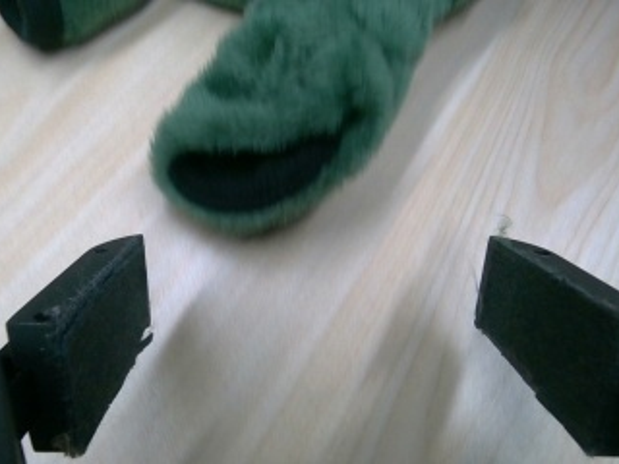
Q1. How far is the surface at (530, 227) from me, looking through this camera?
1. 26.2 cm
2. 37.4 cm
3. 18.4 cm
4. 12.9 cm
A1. 4

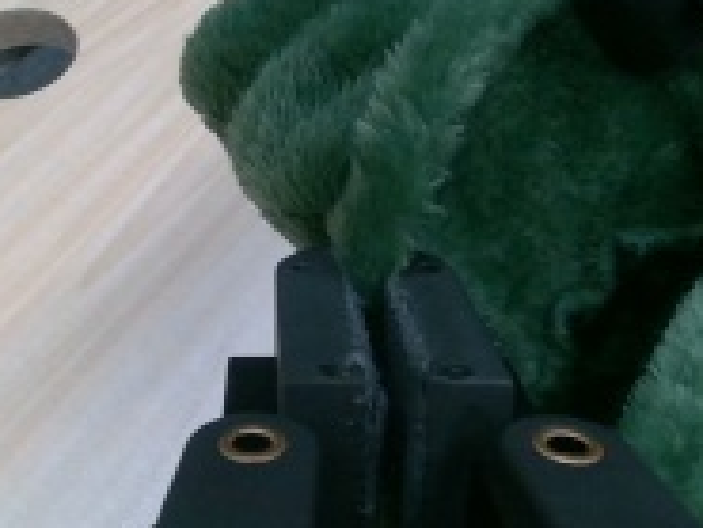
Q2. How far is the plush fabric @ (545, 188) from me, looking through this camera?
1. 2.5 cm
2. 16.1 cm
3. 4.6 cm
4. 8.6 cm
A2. 2

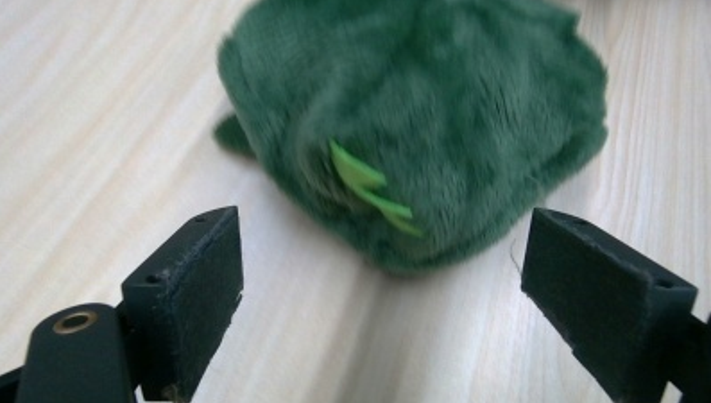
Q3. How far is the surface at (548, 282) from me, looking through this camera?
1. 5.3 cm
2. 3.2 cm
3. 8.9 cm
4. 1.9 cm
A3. 3

